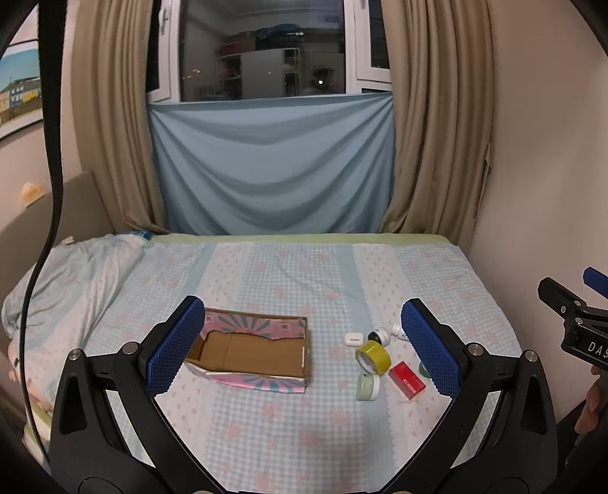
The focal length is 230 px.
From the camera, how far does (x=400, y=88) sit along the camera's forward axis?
2.351 feet

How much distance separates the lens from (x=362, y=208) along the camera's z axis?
117.0cm

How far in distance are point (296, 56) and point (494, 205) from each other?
3.587 ft

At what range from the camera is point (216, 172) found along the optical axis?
1.046 m

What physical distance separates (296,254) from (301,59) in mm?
861

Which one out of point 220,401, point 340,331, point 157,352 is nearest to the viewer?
point 157,352

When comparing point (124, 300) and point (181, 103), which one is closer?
point (124, 300)

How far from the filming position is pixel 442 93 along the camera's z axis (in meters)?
0.662

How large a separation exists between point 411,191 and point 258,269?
709mm

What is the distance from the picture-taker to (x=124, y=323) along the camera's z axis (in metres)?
0.632

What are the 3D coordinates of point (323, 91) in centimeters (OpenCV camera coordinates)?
(9.6, -64.1, 89.7)

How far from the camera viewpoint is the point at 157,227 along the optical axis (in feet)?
3.507

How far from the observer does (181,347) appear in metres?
0.079

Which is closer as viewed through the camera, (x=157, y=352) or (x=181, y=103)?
(x=157, y=352)

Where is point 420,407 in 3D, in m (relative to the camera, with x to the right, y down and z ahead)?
(0.300, 0.437, 0.415)

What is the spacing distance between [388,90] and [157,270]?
4.230 feet

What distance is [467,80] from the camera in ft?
1.992

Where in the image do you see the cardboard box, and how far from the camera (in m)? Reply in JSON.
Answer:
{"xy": [251, 352], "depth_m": 0.593}
